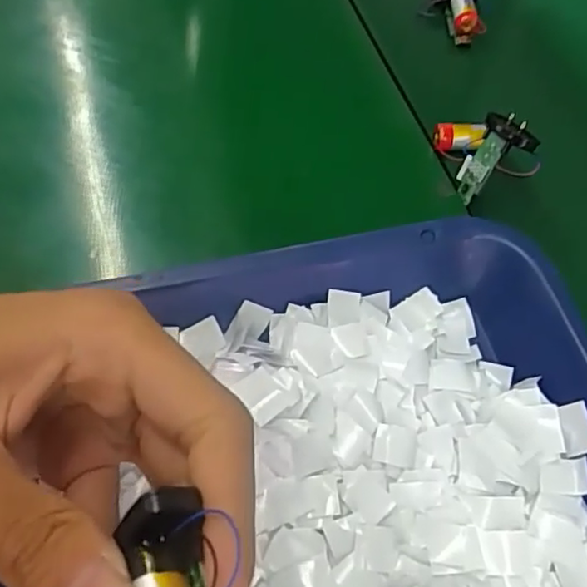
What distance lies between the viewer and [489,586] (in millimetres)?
236

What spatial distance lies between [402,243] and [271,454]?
0.363ft

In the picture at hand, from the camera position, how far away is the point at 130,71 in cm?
83.9

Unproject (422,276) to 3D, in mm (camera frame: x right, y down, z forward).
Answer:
(61, -8, 288)

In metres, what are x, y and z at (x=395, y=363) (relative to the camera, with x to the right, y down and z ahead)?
(0.044, 0.030, 0.268)

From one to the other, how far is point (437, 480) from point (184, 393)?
0.450 feet

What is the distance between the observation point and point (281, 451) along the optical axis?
0.242 m

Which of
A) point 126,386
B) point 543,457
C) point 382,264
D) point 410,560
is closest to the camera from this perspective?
point 126,386

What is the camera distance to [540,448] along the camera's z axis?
0.256 m

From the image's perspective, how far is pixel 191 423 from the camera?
15.0 centimetres

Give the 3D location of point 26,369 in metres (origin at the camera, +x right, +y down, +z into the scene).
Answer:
(-0.065, 0.018, 0.151)

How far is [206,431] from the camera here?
14.9 centimetres

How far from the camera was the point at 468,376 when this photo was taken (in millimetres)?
275

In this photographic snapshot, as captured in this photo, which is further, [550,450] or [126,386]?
[550,450]

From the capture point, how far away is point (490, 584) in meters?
0.236

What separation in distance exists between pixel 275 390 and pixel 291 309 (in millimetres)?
39

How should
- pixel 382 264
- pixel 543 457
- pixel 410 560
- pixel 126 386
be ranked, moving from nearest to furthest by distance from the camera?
1. pixel 126 386
2. pixel 410 560
3. pixel 543 457
4. pixel 382 264

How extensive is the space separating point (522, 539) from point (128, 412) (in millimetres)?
164

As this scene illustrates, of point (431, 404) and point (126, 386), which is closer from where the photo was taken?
point (126, 386)

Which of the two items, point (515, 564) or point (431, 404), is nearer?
point (515, 564)

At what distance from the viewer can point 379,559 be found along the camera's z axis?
0.232 m

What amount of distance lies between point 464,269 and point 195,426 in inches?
7.14

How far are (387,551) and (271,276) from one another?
118mm
